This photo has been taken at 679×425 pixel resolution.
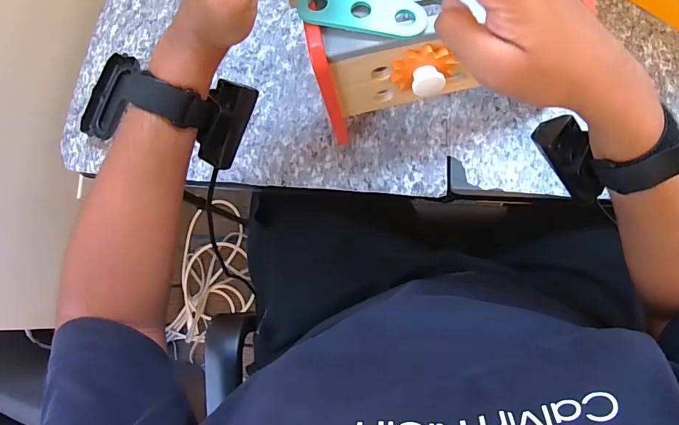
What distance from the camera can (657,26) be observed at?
44.1cm

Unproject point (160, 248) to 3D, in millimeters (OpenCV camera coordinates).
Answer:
(-134, 29, 317)

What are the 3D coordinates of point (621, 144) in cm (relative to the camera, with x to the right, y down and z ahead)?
(15.7, -3.5, 21.4)

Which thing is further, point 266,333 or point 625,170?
point 266,333

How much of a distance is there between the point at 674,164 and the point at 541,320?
5.53 inches

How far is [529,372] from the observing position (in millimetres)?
224

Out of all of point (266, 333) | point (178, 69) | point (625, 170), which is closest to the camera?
point (625, 170)

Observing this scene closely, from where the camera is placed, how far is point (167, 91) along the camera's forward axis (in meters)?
0.285

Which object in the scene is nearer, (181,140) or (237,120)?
(181,140)

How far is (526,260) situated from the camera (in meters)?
0.491

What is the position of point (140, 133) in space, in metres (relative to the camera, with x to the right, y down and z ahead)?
(-0.138, -0.051, 0.286)

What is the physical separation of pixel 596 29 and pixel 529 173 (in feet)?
0.841

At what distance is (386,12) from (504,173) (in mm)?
217

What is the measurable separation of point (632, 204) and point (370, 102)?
0.239m

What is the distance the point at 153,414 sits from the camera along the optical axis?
248 millimetres

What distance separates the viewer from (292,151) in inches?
18.52

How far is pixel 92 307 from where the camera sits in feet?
0.964

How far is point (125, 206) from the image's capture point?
0.290m

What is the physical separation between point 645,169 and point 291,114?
35.7 cm

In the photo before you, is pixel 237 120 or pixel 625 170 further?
pixel 237 120

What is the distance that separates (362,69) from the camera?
0.346 meters

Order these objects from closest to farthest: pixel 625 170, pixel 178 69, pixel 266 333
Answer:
pixel 625 170 < pixel 178 69 < pixel 266 333

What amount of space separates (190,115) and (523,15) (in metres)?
0.229
